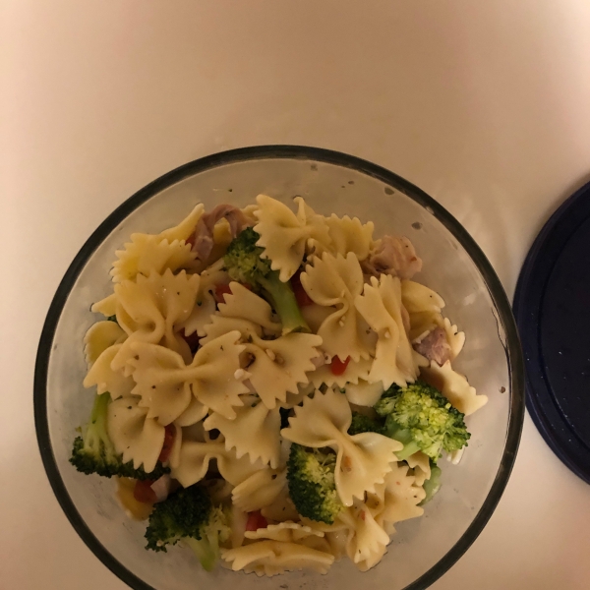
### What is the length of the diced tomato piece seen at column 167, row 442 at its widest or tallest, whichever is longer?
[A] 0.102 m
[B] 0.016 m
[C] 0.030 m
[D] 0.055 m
B

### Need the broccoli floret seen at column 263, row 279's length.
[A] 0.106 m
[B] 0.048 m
B

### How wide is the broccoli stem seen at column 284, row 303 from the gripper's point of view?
0.010 m

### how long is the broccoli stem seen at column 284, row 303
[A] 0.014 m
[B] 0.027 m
B

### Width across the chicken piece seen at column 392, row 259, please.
0.017 m

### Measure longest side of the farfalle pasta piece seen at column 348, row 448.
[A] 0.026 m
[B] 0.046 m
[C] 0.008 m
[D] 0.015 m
B

